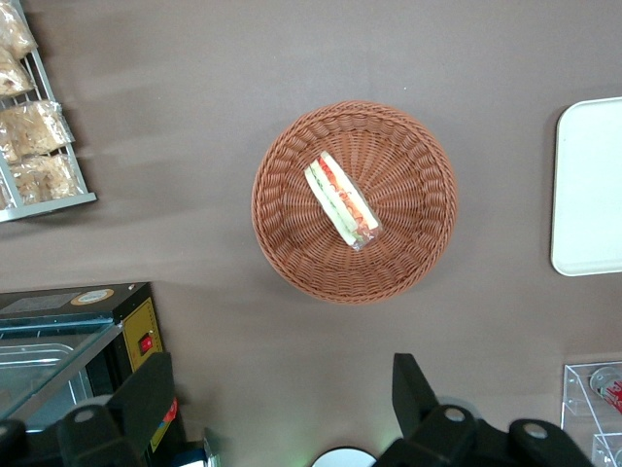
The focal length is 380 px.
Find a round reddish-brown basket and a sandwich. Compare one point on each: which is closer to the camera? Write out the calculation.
Round reddish-brown basket: pixel (281, 243), depth ≈ 58.7 cm
Sandwich: pixel (340, 199), depth ≈ 50.2 cm
Compare the depths: 50.2 < 58.7
Answer: sandwich
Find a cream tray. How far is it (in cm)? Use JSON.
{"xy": [587, 184], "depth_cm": 57.1}
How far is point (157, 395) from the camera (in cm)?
13.5
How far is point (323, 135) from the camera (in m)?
0.554
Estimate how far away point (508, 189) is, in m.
0.580
